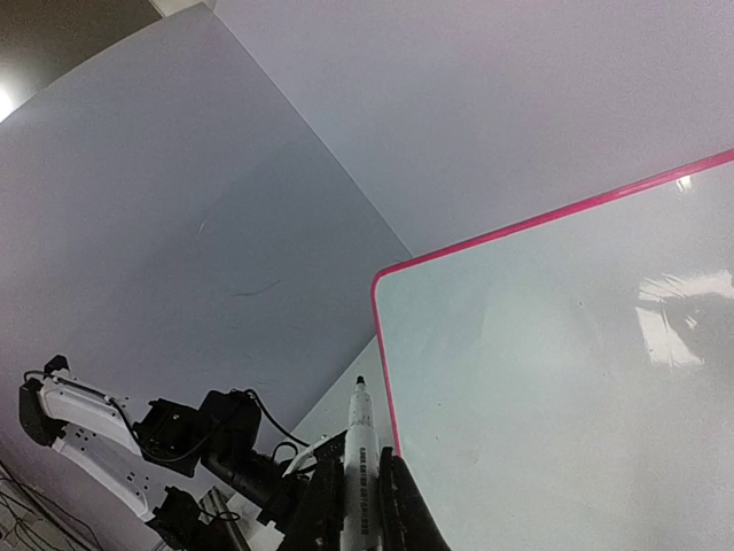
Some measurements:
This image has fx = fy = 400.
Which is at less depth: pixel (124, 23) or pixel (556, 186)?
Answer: pixel (556, 186)
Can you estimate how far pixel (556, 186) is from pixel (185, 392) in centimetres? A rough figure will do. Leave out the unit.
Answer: 82
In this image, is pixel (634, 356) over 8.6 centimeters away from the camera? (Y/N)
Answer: Y
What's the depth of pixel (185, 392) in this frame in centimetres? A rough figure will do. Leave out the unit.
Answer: 75
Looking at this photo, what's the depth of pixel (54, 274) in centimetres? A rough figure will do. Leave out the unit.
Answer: 64
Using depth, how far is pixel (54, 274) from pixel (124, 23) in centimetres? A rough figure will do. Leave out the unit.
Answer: 98
